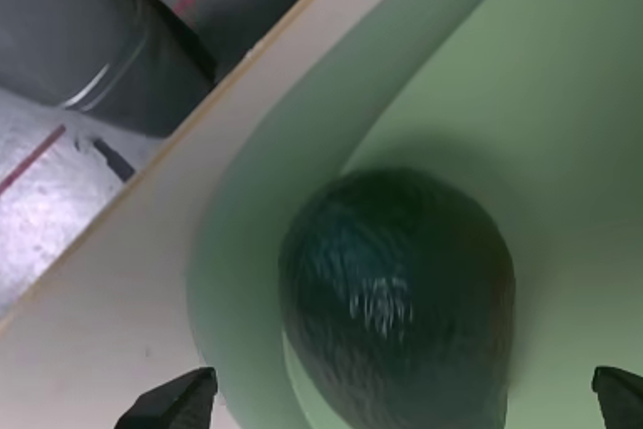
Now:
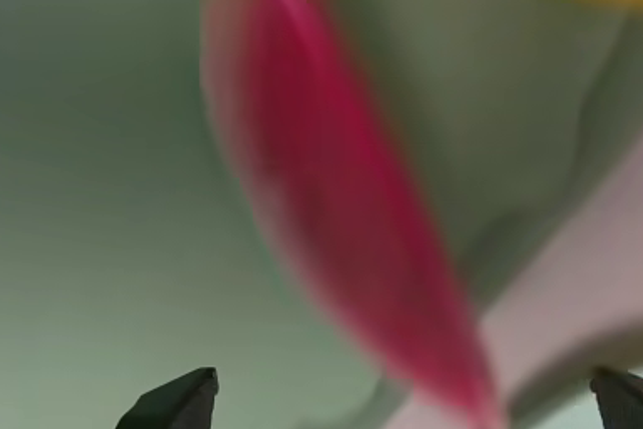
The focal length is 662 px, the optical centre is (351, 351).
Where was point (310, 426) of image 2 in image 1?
out of view
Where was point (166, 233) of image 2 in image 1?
[618, 323]
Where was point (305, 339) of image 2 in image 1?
out of view
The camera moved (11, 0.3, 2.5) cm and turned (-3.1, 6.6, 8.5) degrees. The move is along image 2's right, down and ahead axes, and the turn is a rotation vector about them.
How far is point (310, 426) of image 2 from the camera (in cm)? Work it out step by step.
Match in image 1: out of view, so can't triangulate
Depth by eye ≈ 22.4 cm
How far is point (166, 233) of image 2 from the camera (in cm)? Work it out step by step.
Match in image 1: (618, 323)
Lens distortion: small
Corrected for the turn = (618, 323) rotated by (3.1, -6.6, -8.5) degrees = (525, 256)
Shift in x = 525 - 166 = 359 px
Pixels from centre = 525 - 351 = 174 px
Depth = (focal length × move right - pixels from centre × move ahead) / shift = (662 × 11 - 174 × 2.5) / 359 = (7282 - 435) / 359 = 6847 / 359 = 19.1 cm
